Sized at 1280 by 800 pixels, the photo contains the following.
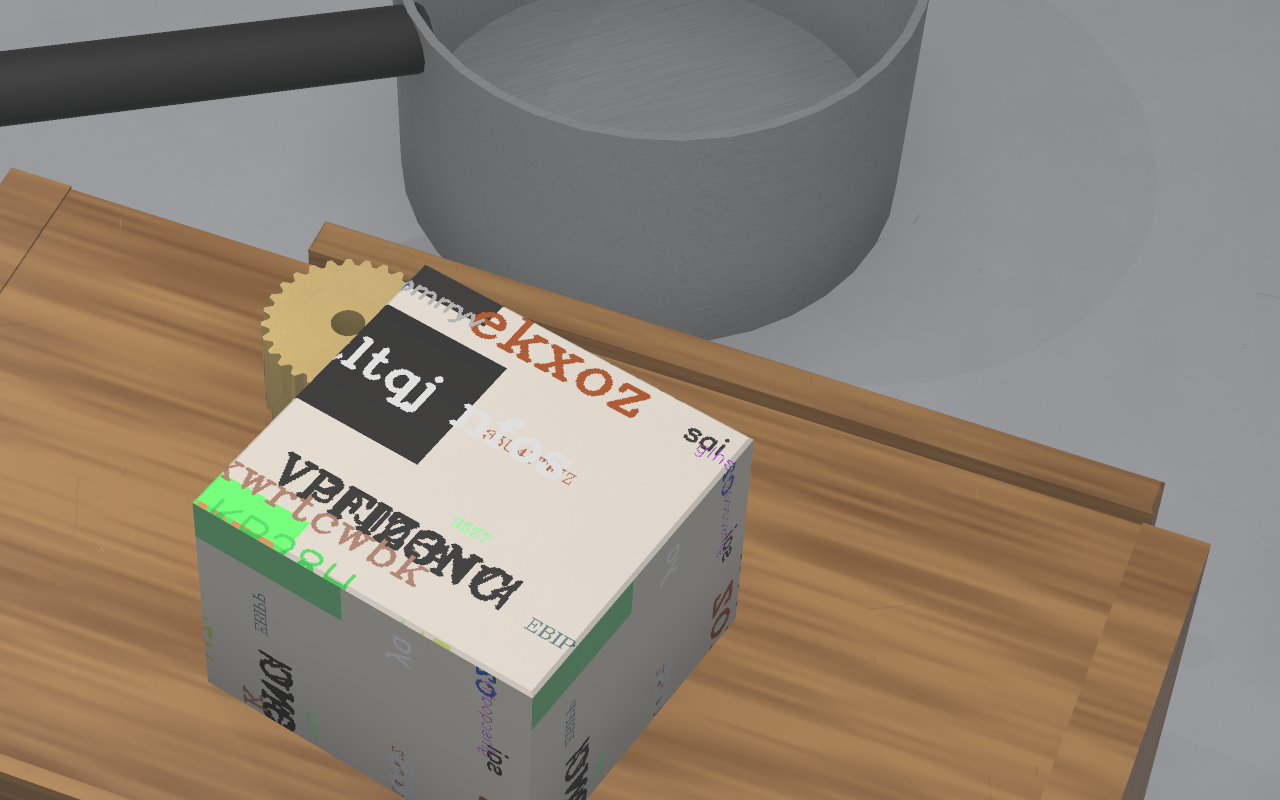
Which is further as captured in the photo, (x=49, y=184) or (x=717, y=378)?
(x=717, y=378)

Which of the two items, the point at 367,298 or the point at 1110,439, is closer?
the point at 367,298

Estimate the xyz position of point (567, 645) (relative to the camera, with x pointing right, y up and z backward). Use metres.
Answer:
(-0.014, -0.048, -0.698)

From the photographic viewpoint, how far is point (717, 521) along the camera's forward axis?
0.739m

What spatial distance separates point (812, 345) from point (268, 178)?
0.189 m

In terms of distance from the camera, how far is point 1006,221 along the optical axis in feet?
3.891

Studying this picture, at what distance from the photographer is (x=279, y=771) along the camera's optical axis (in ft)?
2.465

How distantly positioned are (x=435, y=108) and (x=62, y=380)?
1.034 ft

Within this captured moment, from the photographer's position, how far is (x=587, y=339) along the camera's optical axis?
1.004 metres

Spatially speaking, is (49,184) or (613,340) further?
(613,340)

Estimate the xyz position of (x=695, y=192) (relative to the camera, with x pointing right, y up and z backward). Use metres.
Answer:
(0.017, 0.063, -1.090)

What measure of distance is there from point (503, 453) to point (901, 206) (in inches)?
18.89

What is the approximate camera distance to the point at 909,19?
3.796ft

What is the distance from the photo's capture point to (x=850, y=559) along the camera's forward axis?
2.604 feet

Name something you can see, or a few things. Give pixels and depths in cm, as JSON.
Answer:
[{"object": "box", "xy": [471, 554], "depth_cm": 71.1}]

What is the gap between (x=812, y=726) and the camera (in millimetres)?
764

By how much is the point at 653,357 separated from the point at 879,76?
146 millimetres

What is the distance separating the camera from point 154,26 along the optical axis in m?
1.229
